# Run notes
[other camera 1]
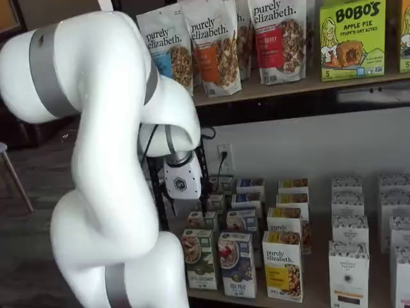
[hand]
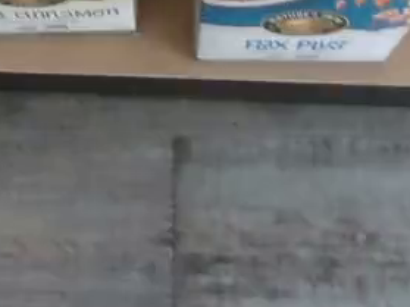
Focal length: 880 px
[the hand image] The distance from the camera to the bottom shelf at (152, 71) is 60.1 cm.
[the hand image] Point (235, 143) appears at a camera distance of 67.5 cm.
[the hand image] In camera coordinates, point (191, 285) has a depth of 65.8 cm.
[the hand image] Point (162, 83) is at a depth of 62.3 cm.
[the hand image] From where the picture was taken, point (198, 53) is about 58.2 cm away.
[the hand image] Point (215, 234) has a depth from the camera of 66.4 cm.
